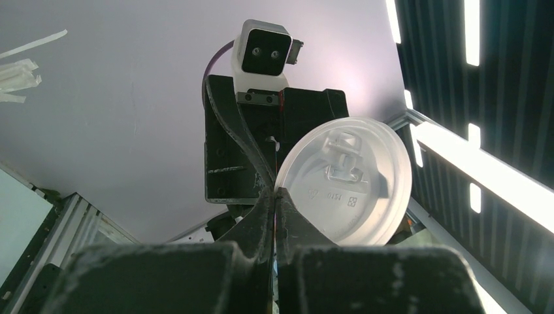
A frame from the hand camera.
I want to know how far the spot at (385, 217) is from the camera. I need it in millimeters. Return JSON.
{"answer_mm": 170}

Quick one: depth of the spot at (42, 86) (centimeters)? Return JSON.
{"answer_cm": 57.9}

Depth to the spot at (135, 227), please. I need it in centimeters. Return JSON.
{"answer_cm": 82.6}

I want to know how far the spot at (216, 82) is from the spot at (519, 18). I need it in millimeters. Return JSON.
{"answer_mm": 2459}

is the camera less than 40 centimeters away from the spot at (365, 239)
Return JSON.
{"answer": true}

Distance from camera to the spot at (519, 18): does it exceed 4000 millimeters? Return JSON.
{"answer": false}

